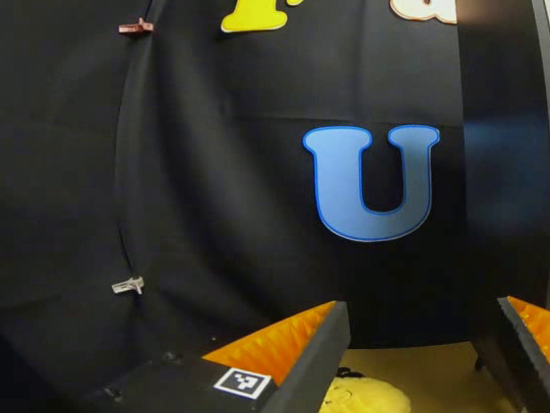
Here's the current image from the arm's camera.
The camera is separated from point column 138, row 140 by 83.5 cm.
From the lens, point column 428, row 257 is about 70.7 cm away.
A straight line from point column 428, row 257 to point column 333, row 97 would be 49.0 cm long.
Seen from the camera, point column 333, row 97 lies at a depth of 70.6 cm.
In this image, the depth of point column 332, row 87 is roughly 70.4 cm.
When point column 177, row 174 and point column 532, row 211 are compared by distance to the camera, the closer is point column 532, row 211.
